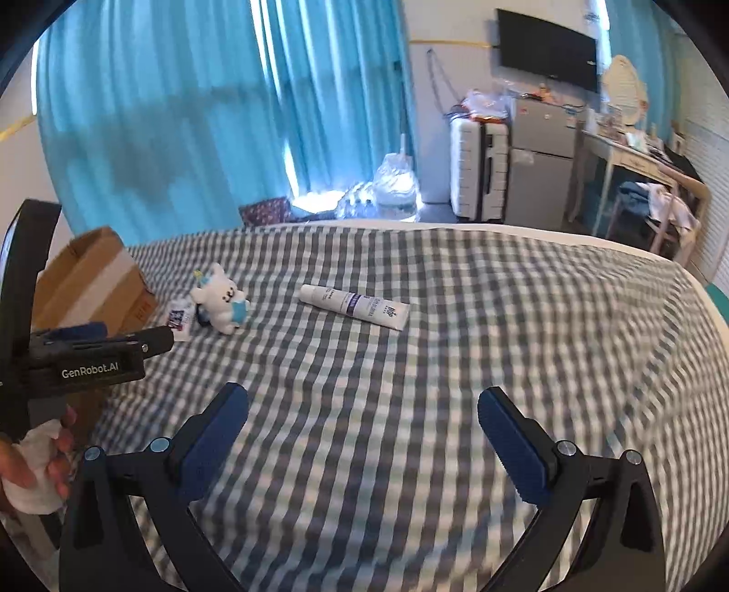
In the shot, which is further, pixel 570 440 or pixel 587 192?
pixel 587 192

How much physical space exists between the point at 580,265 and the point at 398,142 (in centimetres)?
169.7

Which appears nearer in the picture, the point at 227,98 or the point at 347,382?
the point at 347,382

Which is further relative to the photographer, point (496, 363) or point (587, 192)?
point (587, 192)

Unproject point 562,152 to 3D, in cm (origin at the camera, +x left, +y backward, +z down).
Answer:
(-103.8, -103.6, -80.8)

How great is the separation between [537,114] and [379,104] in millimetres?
969

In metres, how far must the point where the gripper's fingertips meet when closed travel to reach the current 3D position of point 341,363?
0.112

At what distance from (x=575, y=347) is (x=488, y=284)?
0.108m

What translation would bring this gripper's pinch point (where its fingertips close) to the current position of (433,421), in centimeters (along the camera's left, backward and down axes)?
(-4.9, -5.9, 4.7)

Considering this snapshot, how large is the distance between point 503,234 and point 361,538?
0.315 m

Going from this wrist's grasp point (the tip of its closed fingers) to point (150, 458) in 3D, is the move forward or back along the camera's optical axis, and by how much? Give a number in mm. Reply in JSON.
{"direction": "back", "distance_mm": 79}

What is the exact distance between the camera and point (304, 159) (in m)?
1.776

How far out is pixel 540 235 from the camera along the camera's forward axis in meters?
0.313

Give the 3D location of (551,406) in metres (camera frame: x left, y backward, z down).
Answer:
(-0.148, -0.178, 0.080)

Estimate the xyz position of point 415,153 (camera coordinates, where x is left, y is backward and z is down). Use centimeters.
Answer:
(-32.7, -159.1, -97.9)

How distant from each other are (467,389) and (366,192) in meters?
1.490

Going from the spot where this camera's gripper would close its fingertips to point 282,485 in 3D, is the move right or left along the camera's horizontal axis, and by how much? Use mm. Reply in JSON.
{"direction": "left", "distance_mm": 59}

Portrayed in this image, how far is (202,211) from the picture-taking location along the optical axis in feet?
3.417

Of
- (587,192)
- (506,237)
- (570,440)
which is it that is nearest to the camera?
(570,440)

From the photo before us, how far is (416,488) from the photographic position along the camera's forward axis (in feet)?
0.509

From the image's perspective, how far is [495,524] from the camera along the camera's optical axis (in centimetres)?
12.3

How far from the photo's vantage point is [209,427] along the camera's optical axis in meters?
0.070

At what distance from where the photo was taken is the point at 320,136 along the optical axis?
1671 millimetres

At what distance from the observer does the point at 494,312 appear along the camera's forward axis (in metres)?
0.237

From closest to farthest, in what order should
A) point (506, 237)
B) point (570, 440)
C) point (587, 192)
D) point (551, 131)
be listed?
1. point (570, 440)
2. point (506, 237)
3. point (551, 131)
4. point (587, 192)

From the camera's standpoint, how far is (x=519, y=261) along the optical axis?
0.857 feet

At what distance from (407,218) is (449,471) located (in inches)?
54.34
